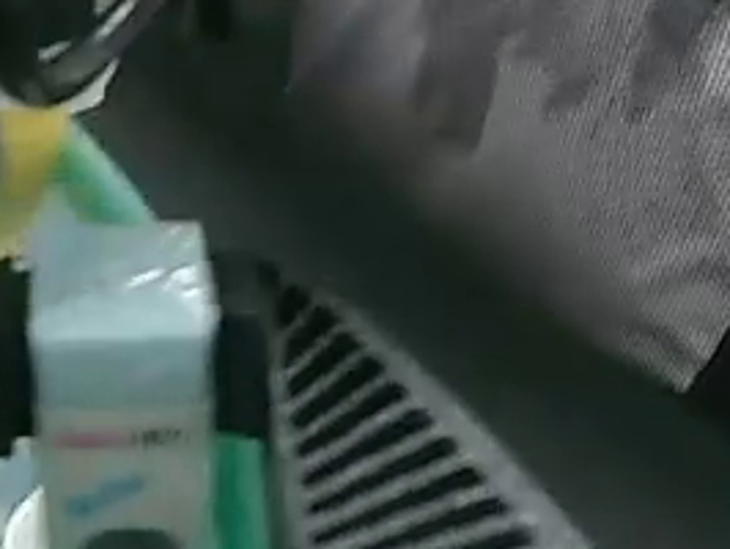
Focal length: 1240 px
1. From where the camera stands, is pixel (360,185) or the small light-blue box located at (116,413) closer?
Closer: the small light-blue box located at (116,413)
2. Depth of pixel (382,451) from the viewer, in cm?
Close to 10.4 cm.
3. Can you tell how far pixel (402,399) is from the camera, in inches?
I'd say 4.3 in.
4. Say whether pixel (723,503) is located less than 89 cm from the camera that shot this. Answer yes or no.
Yes.
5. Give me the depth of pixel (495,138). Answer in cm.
Looks like 66.9 cm.
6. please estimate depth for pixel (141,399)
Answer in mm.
123 mm, roughly.
